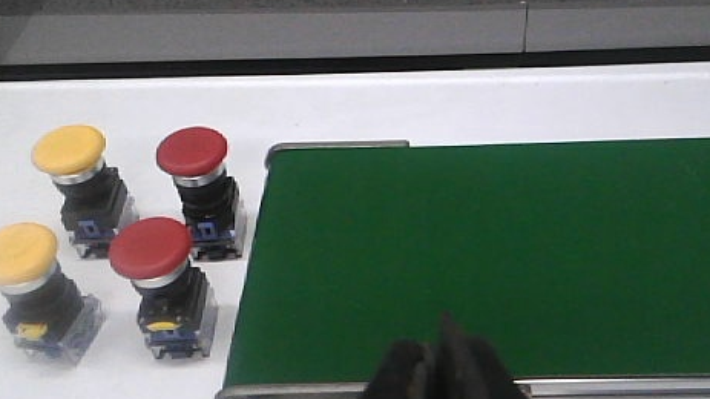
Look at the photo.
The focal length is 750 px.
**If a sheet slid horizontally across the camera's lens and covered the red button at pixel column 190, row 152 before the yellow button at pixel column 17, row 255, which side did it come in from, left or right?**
Right.

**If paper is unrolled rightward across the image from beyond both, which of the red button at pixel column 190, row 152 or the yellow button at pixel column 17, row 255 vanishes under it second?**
The red button.

